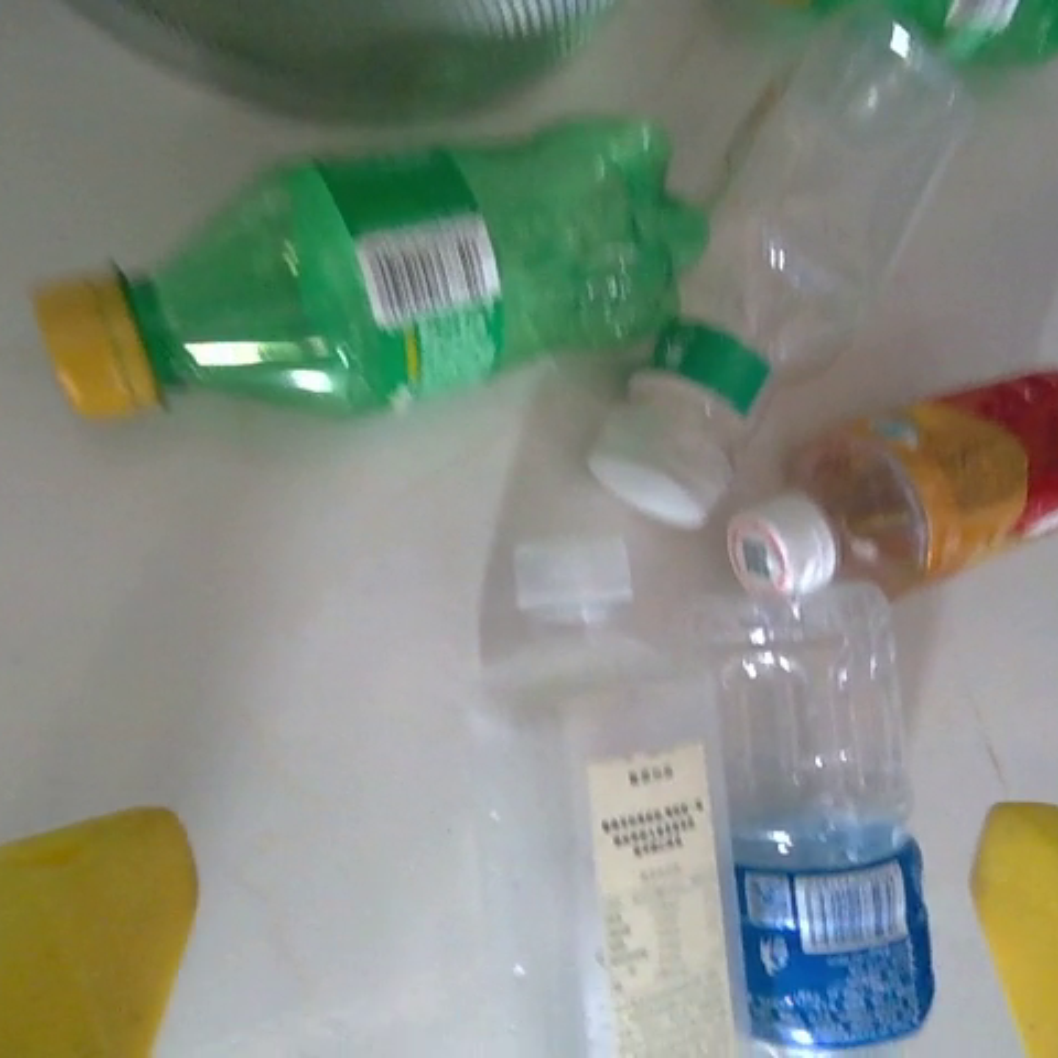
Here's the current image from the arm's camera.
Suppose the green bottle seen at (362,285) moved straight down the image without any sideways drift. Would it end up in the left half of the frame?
yes
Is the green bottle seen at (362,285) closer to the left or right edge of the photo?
left
